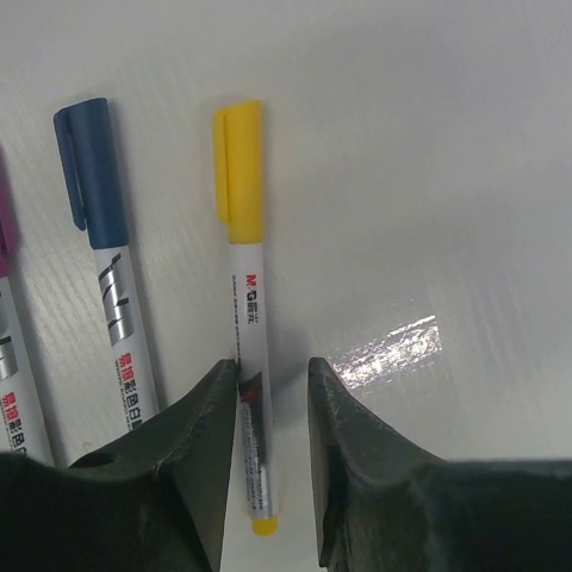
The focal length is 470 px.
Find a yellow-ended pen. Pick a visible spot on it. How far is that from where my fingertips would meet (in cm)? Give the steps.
Where the fingertips would meet: at (272, 368), depth ≈ 14.8 cm
Yellow-ended pen: at (237, 131), depth ≈ 13.1 cm
Forward = object depth - fingertip depth = 13.1 - 14.8 = -1.7 cm
Right of the fingertips ≈ -0.9 cm
Down from the fingertips ≈ -6.9 cm
Distance = sqrt(forward^2 + right^2 + down^2) = sqrt((-1.7)^2 + (-0.9)^2 + (-6.9)^2) = 7.2 cm
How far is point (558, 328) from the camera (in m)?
0.168
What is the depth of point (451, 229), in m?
0.155
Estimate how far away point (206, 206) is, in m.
0.142
